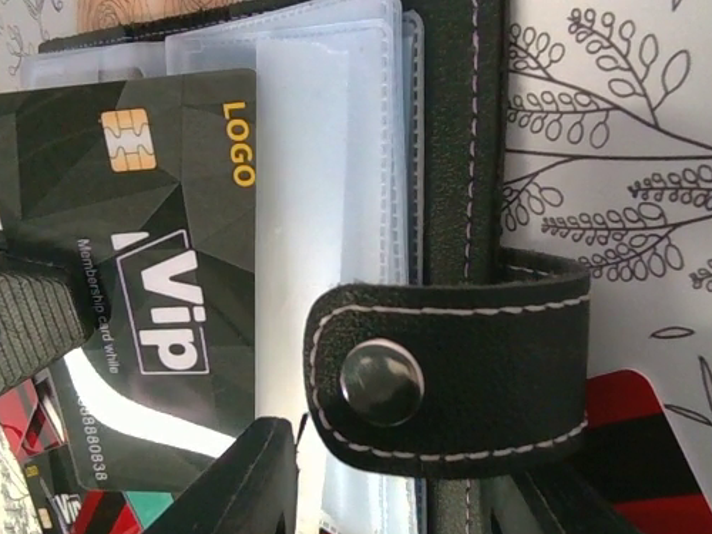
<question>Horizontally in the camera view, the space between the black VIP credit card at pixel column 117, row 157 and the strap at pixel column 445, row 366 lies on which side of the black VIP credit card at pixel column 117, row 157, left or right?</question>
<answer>right</answer>
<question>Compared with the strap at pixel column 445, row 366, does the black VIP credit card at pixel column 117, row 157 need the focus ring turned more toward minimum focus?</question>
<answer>no</answer>
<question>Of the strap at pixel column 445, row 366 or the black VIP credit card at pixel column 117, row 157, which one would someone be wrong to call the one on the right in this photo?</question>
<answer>the black VIP credit card</answer>
